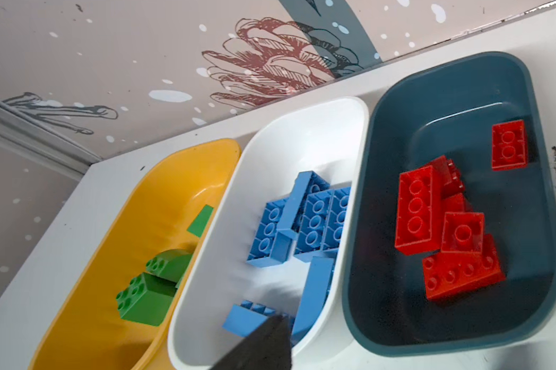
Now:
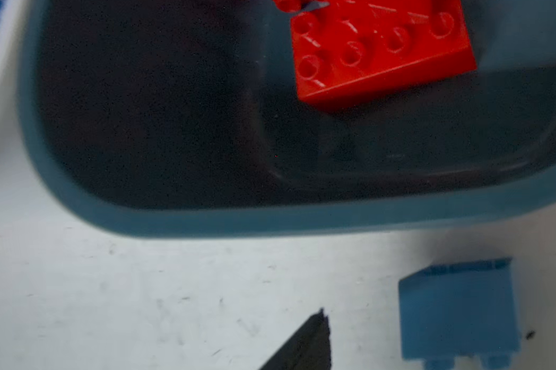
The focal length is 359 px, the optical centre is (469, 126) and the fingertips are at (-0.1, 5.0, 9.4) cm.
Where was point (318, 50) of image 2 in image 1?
[435, 275]
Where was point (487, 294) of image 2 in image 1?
out of view
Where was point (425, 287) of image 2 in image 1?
out of view
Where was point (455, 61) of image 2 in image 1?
[494, 278]
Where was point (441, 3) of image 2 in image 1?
[487, 253]
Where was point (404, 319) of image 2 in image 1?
out of view
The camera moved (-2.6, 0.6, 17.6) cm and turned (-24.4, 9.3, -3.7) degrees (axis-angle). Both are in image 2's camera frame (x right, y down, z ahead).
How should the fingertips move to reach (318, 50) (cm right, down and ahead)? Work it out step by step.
Same point in image 1: (435, 275)
Lens distortion: small, but non-square pixels can throw off triangulation
Estimated depth ≈ 12.9 cm
Right of the camera = (x - centre x) * depth / focal length = (318 - 469) * 12.9 / 359 = -5.4 cm
Down from the camera = (y - centre y) * depth / focal length = (50 - 126) * 12.9 / 359 = -2.7 cm
From the fingertips = (right, down, depth) - fingertips = (-5.4, -2.7, 12.9) - (-0.1, 5.0, 9.4) = (-5.3, -7.7, 3.5) cm
Between the fingers? no
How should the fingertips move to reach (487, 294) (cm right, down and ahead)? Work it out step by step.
Same point in image 1: out of view, so can't triangulate
Estimated depth ≈ 9.3 cm
Right of the camera ≈ 0.5 cm
Down from the camera ≈ 4.1 cm
From the fingertips = (right, down, depth) - fingertips = (0.5, 4.1, 9.3) - (-0.1, 5.0, 9.4) = (0.6, -0.9, -0.1) cm
Between the fingers? yes
